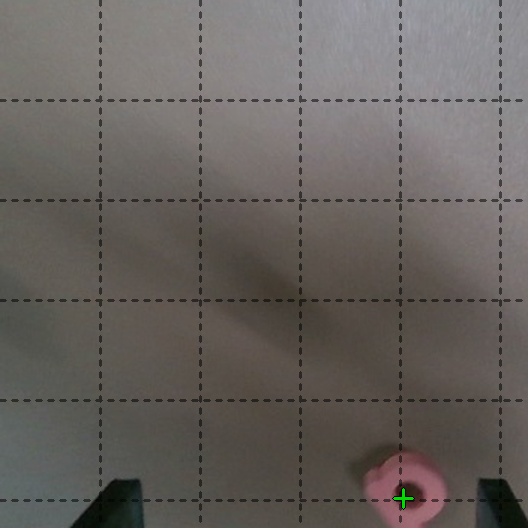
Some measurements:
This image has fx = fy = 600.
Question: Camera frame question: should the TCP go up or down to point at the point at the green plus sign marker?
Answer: Move the hand down.

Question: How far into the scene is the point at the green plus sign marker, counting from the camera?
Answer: The point at the green plus sign marker sits about 8.3 in away.

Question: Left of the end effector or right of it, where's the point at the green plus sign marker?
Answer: Right!

